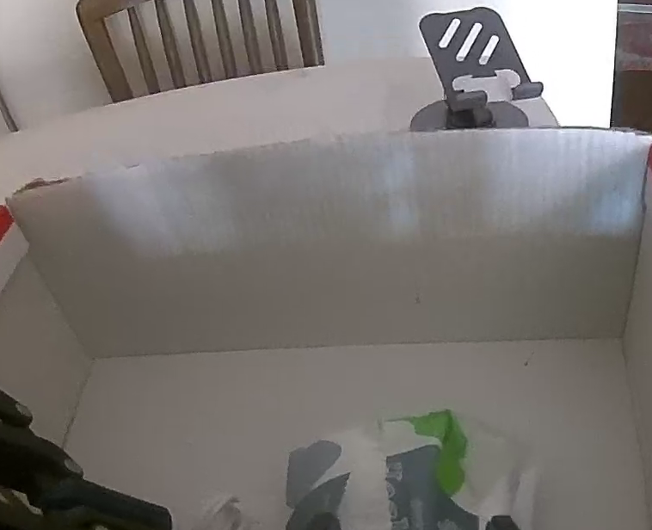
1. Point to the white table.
(x=274, y=102)
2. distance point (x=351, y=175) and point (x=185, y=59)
43.0 in
